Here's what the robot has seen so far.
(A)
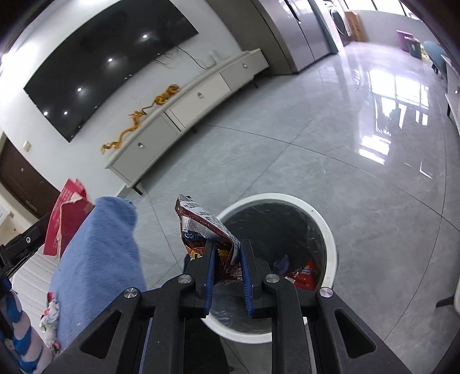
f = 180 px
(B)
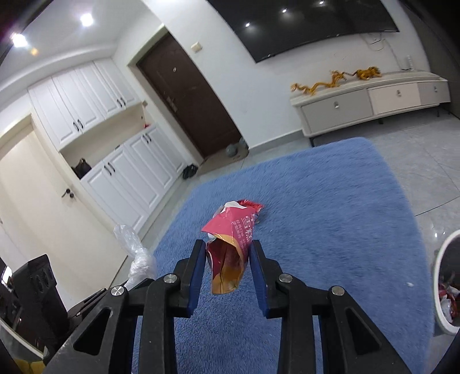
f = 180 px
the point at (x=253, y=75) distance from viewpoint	124 cm
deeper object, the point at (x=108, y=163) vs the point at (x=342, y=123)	the point at (x=108, y=163)
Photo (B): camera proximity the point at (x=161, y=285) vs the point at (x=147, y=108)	the point at (x=161, y=285)
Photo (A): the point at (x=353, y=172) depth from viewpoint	56 cm
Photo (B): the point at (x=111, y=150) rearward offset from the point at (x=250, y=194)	134 cm
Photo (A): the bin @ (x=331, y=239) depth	21 cm
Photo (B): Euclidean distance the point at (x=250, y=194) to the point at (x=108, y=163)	177 cm
